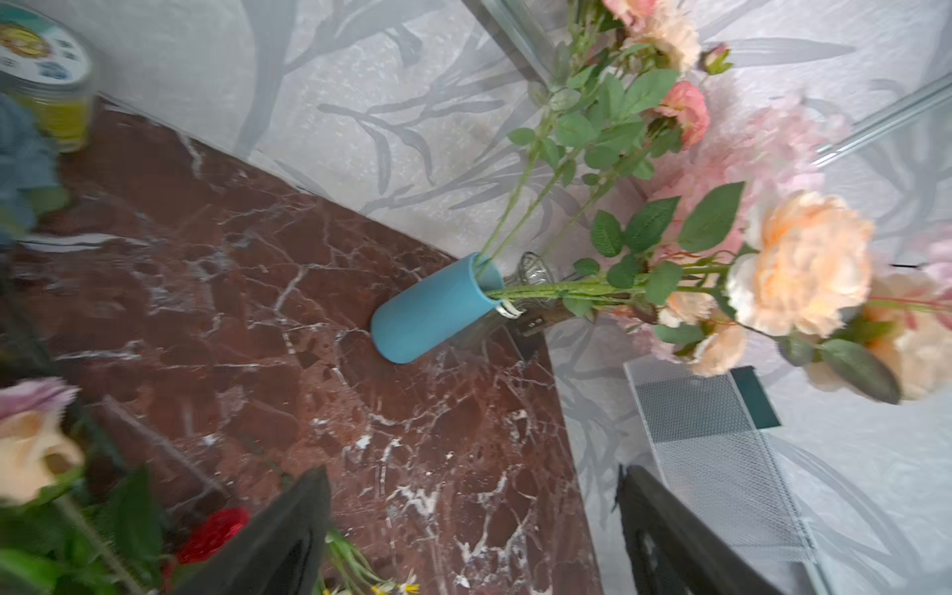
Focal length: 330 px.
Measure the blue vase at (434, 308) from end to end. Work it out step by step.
Physical size ≈ 21.8 cm
Edges: (376, 346), (497, 269)
Apparent size = √((497 − 376)² + (346 − 269)²) = 143 px
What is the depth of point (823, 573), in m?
0.546
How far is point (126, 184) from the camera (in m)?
0.375
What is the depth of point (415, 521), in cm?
46.7
